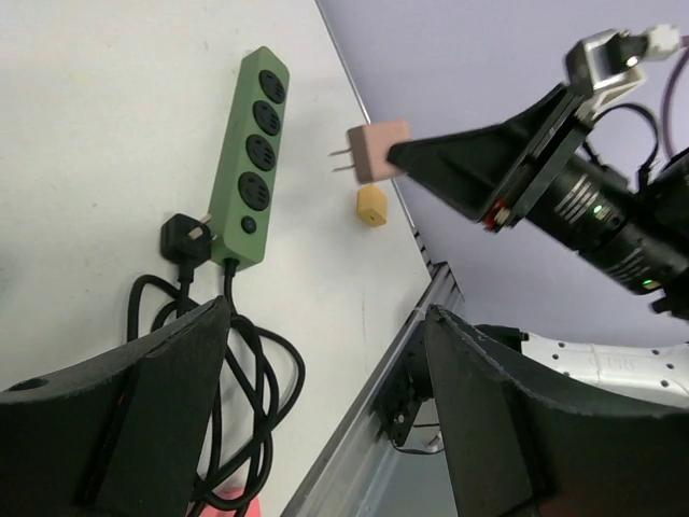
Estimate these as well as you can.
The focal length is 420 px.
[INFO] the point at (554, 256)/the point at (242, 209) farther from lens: the point at (554, 256)
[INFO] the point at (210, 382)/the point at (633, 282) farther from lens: the point at (633, 282)
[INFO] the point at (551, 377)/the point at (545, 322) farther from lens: the point at (545, 322)
